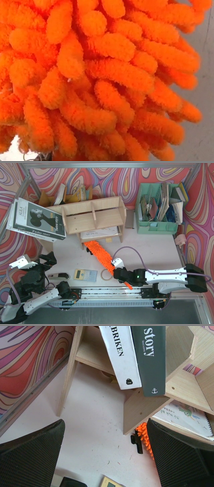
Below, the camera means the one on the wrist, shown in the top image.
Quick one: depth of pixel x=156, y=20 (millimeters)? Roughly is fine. 107 millimetres
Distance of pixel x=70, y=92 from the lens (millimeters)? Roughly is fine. 94 millimetres
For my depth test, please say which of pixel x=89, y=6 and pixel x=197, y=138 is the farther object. pixel x=197, y=138
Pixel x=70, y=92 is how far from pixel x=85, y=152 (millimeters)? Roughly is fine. 23 millimetres
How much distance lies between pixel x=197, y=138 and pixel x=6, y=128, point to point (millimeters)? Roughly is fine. 149 millimetres
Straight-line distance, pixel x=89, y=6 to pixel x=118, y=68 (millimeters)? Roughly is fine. 22 millimetres
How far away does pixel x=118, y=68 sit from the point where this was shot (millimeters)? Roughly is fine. 97 millimetres
